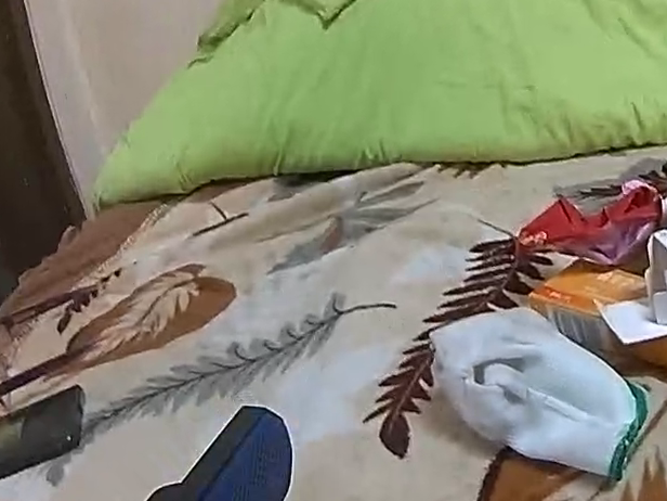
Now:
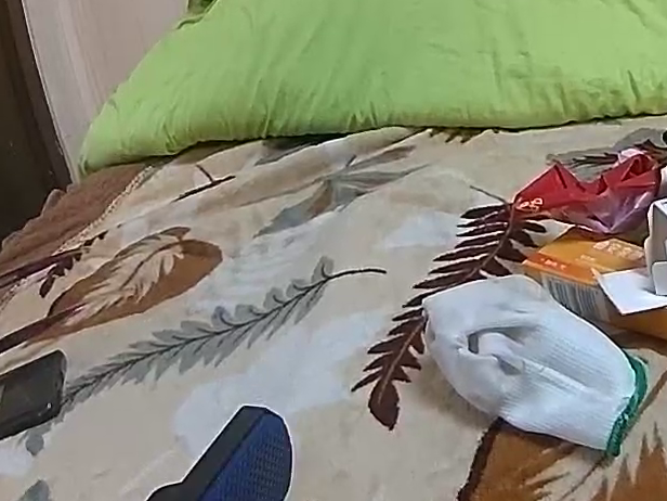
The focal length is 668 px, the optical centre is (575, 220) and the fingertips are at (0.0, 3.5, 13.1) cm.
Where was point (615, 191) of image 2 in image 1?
[617, 223]
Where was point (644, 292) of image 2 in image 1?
[646, 321]
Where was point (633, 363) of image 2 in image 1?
[635, 391]
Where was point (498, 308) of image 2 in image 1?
[503, 340]
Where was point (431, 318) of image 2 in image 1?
[439, 350]
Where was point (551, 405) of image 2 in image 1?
[555, 432]
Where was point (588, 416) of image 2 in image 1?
[591, 443]
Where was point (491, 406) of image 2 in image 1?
[497, 434]
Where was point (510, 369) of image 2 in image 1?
[515, 398]
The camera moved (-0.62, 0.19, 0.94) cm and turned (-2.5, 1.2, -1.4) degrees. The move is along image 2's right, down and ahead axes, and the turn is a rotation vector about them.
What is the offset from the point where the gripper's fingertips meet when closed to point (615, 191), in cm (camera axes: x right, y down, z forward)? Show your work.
Same point in image 1: (617, 223)
Lens distortion: small
Corrected for the turn = (617, 223) rotated by (2.5, -1.2, 1.4) degrees = (603, 195)
Shift in x = 603 - 615 = -12 px
Pixels from centre = 603 - 575 = 28 px
Depth = (focal length * move right - pixels from centre * move ahead) / shift = (668 * (-0.62) - 28 * 0.94) / (-12) = (-414.16 - 26.32) / (-12) = -440.48 / (-12) = 36.7 cm
Right of the camera = (x - centre x) * depth / focal length = (615 - 575) * 36.7 / 668 = 2.2 cm
Down from the camera = (y - centre y) * depth / focal length = (191 - 220) * 36.7 / 668 = -1.6 cm
Offset = (right, down, depth) - fingertips = (2.2, -1.6, 36.7) - (0.0, 3.5, 13.1) = (2.2, -5.1, 23.6) cm
Is that point where the fingertips would close? no
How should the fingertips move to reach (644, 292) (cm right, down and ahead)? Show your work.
Same point in image 1: (646, 321)
Lens distortion: small
Corrected for the turn = (646, 321) rotated by (2.5, -1.2, 1.4) degrees = (629, 293)
Shift in x = 629 - 644 = -15 px
Pixels from centre = 629 - 575 = 54 px
Depth = (focal length * move right - pixels from centre * move ahead) / shift = (668 * (-0.62) - 54 * 0.94) / (-15) = (-414.16 - 50.76) / (-15) = -464.92 / (-15) = 31.0 cm
Right of the camera = (x - centre x) * depth / focal length = (644 - 575) * 31.0 / 668 = 3.2 cm
Down from the camera = (y - centre y) * depth / focal length = (292 - 220) * 31.0 / 668 = 3.3 cm
Offset = (right, down, depth) - fingertips = (3.2, 3.3, 31.0) - (0.0, 3.5, 13.1) = (3.2, -0.2, 17.9) cm
Is that point where the fingertips would close? no
